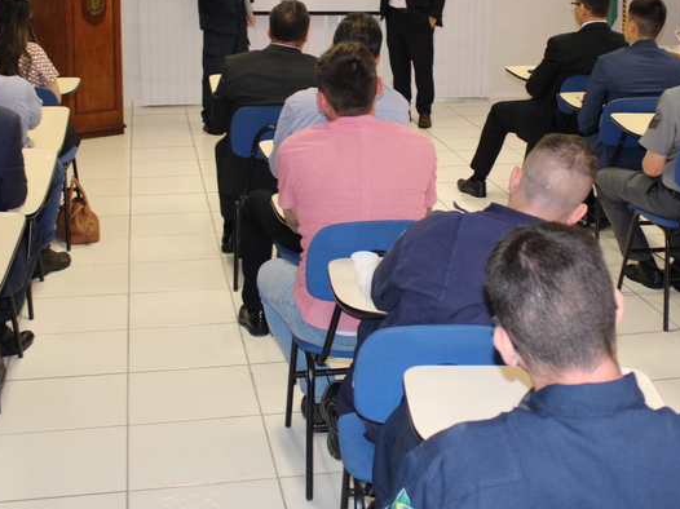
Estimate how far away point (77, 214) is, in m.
5.125
